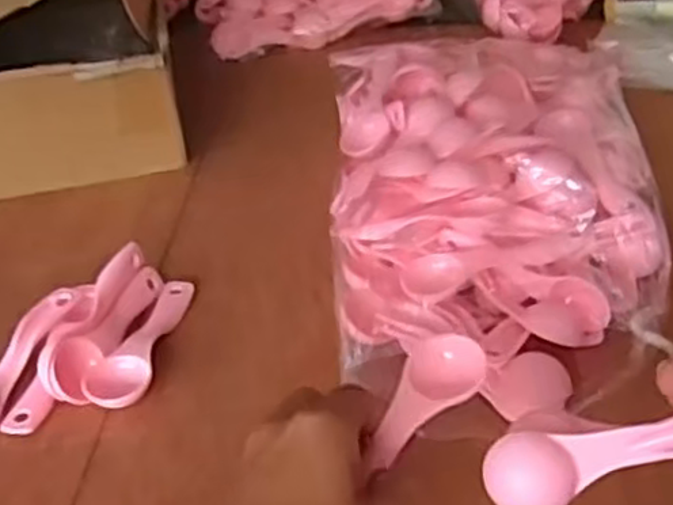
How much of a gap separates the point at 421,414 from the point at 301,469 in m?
0.079

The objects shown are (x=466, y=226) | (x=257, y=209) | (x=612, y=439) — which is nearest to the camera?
(x=612, y=439)

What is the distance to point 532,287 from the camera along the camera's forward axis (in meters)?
0.513

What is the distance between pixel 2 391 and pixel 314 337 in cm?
17.4

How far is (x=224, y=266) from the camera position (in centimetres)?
60.5

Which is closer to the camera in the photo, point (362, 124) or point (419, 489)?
point (419, 489)

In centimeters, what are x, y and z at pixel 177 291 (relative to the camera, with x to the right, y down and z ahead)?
(-9.8, 2.5, 56.9)

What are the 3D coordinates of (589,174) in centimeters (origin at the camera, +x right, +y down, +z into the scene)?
(15.5, -4.8, 55.1)

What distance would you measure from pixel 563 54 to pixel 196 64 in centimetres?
35.9

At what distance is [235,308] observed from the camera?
0.561 meters

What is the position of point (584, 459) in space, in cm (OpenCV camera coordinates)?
(9.6, 8.0, 34.0)

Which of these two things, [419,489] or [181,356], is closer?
[419,489]

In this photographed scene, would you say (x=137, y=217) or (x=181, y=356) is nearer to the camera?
(x=181, y=356)

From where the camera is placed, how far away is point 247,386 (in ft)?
1.660

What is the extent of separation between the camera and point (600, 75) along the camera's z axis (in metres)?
0.645

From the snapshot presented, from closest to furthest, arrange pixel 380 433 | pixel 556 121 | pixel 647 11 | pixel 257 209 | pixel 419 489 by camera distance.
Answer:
pixel 380 433, pixel 419 489, pixel 556 121, pixel 257 209, pixel 647 11

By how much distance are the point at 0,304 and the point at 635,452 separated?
1.395 feet

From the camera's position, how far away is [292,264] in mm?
600

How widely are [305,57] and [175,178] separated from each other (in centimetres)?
23.6

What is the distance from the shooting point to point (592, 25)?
2.808ft

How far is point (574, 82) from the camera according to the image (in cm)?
62.6

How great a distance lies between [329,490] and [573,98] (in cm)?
38.9

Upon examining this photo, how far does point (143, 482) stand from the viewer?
1.497 ft
